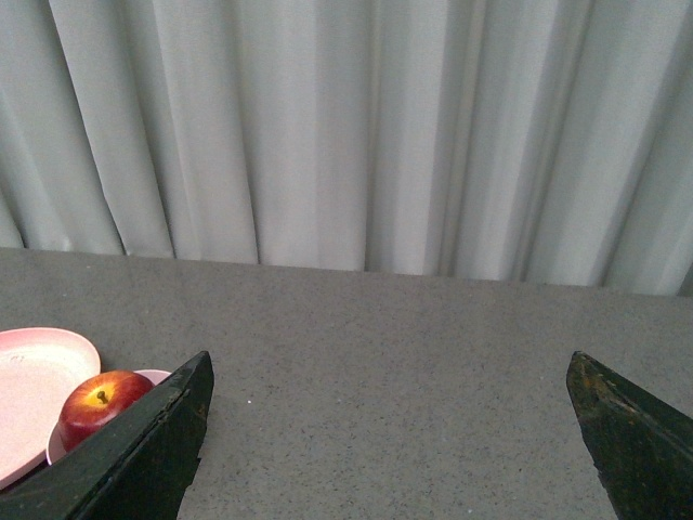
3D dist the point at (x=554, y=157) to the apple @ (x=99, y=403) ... 642 millimetres.
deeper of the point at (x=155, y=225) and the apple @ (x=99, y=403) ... The point at (x=155, y=225).
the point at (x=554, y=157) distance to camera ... 631 millimetres.
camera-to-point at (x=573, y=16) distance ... 515 millimetres.
